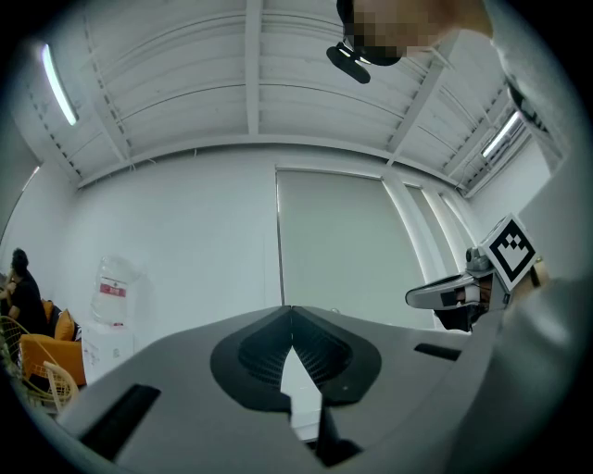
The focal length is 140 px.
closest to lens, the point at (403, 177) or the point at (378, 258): point at (378, 258)
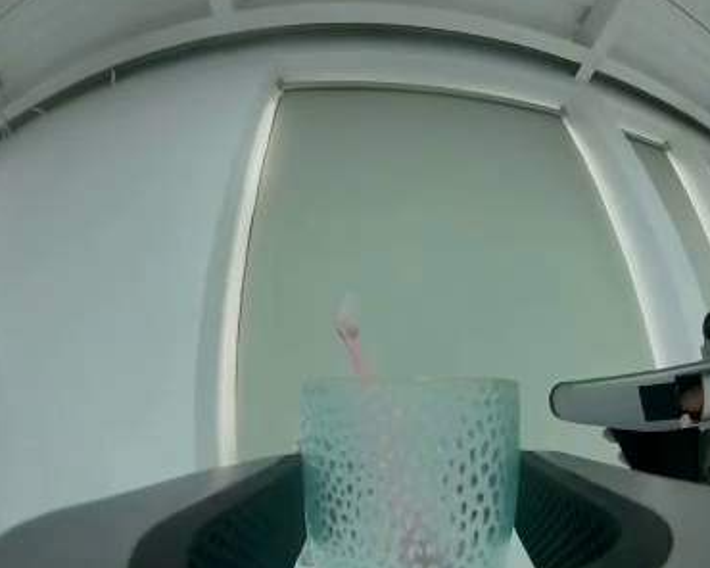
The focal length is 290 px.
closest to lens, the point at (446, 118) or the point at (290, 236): point at (290, 236)
